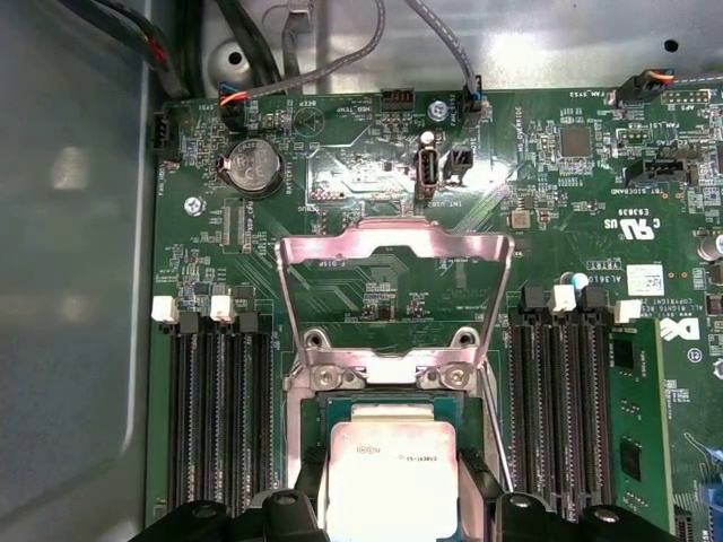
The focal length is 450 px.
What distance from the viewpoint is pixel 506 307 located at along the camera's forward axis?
16.4cm

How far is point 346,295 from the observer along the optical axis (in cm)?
16.7

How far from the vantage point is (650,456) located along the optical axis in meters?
0.13

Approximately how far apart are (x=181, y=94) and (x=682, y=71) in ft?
0.67

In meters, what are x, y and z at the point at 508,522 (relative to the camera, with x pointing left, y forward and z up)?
(-0.031, 0.093, -0.052)

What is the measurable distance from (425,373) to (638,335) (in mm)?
69

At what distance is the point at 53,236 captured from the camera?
0.402 feet

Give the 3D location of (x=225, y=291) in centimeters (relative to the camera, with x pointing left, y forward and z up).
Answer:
(5.1, 16.9, -0.6)

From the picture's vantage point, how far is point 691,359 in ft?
0.53

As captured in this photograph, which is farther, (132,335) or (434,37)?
(434,37)

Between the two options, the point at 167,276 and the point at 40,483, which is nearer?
the point at 40,483

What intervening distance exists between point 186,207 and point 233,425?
0.08 meters

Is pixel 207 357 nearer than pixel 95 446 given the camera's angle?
No

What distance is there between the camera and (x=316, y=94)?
0.622 feet

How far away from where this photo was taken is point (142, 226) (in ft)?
0.55

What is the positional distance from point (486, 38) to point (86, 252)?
17.5 centimetres

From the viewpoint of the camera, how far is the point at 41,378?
0.384 ft
